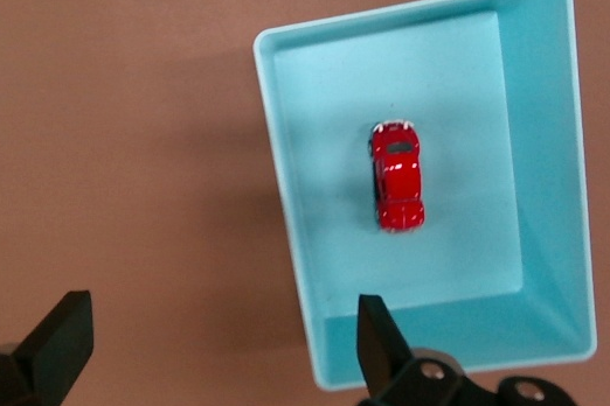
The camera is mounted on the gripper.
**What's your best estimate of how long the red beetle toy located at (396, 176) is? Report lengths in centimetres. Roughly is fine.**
Roughly 11 cm.

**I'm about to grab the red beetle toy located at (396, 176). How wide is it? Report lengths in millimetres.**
About 43 mm.

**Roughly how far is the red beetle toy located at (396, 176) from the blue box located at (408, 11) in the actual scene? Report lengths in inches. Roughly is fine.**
Approximately 6 in.

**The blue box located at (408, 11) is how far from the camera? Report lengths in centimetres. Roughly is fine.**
Estimated at 36 cm.

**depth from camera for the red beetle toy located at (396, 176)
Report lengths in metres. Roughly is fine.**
That's 0.42 m.

